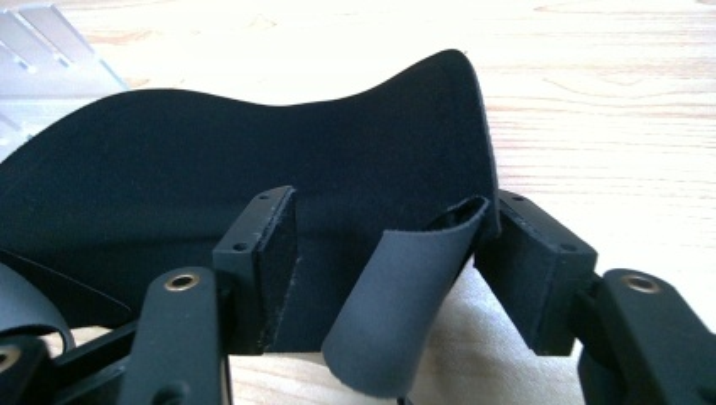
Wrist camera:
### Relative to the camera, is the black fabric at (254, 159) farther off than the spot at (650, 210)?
yes

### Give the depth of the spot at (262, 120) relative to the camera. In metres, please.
0.192 m

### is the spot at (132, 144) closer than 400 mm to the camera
yes

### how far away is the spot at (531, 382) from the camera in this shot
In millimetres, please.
111 mm

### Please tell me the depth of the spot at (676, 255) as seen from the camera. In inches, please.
4.8 in

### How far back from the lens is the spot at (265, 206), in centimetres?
8.7 cm

